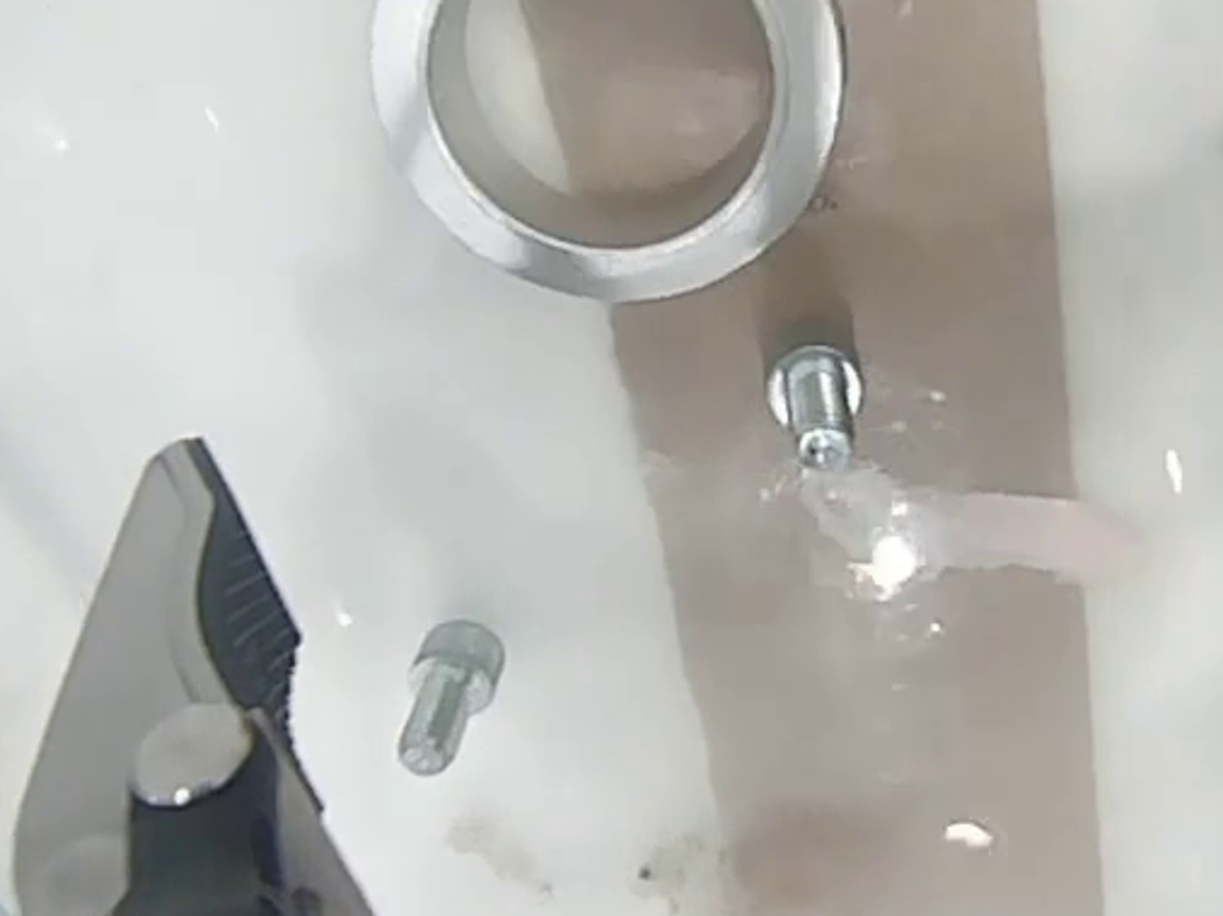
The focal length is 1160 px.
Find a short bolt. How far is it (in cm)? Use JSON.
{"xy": [448, 687], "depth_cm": 16.7}
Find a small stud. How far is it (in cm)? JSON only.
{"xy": [818, 395], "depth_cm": 15.0}
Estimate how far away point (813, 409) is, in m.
0.149
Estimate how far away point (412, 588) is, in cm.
17.1
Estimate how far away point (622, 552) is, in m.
0.170
